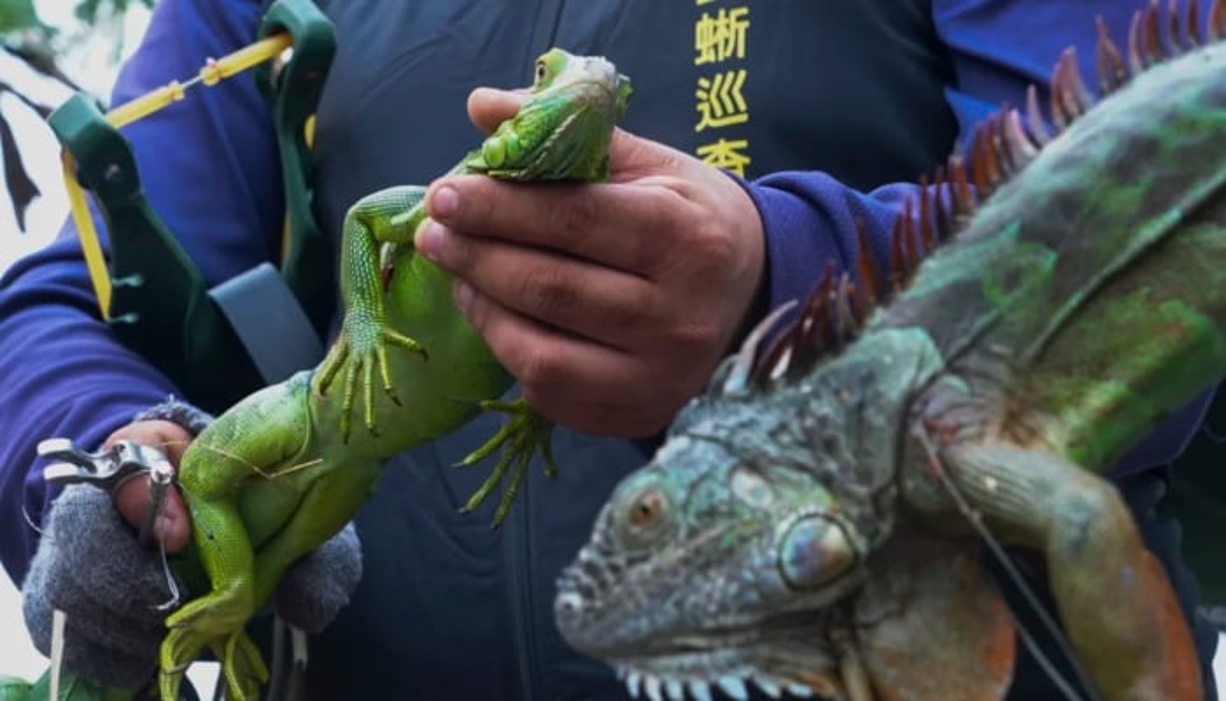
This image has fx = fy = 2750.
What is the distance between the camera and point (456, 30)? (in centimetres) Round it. around 122 cm
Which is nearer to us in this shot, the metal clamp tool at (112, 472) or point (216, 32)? the metal clamp tool at (112, 472)
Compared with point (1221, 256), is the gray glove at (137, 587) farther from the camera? yep
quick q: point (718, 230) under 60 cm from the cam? nope
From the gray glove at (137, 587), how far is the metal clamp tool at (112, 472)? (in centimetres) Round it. around 5 cm
